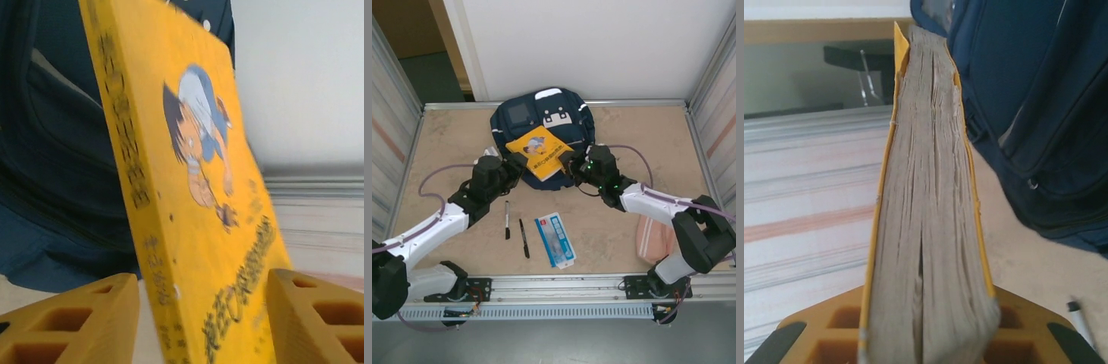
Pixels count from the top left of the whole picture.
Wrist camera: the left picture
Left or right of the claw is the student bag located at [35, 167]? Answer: left
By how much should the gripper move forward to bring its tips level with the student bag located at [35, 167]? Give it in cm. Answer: 11.2 centimeters
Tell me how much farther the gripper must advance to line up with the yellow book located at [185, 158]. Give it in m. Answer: 0.052 meters
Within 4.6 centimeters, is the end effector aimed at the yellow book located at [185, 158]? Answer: yes
